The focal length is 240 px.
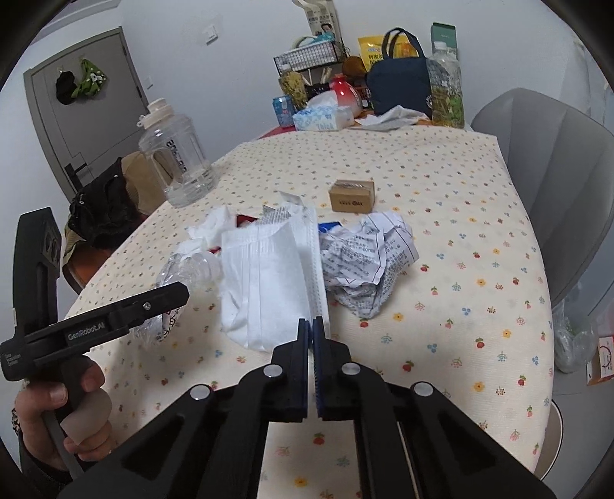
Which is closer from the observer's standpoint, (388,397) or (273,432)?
(388,397)

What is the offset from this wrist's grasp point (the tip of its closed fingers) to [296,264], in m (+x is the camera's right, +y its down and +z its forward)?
(-0.008, -0.036, 0.010)

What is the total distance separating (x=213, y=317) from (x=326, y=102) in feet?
1.843

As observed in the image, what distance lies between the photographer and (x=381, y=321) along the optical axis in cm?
16.2

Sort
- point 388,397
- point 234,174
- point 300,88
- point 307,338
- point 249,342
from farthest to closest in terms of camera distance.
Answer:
point 300,88 > point 234,174 > point 249,342 > point 307,338 > point 388,397

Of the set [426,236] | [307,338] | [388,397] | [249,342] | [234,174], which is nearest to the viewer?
[388,397]

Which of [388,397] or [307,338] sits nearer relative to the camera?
[388,397]

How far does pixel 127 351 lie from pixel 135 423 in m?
0.089

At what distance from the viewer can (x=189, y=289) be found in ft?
0.616

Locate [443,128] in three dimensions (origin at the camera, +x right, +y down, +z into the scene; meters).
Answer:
(0.304, -0.300, 0.395)

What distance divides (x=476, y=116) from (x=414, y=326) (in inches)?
25.83

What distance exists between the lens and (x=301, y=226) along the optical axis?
0.161 m

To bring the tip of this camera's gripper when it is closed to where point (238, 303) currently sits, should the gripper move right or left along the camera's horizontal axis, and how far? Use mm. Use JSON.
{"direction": "left", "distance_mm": 49}

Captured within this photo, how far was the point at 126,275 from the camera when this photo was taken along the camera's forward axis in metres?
0.304

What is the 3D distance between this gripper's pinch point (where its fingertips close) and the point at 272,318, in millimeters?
25

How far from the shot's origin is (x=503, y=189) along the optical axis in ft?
0.759

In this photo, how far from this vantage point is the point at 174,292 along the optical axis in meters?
0.156

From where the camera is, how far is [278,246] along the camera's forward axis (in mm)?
152

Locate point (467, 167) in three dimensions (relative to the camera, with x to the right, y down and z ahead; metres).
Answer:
(0.250, -0.149, 0.283)

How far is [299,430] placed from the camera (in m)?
0.121

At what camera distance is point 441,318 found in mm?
150

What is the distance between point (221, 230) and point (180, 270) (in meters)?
0.114

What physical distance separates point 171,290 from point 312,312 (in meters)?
0.106

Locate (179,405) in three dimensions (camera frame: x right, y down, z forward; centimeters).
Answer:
(-4.0, 4.5, 5.6)

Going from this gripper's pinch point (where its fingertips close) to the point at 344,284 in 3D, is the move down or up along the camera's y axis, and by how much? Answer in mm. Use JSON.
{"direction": "up", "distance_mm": 23}

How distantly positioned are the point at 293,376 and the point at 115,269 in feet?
1.409

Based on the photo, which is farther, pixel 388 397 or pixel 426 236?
pixel 426 236
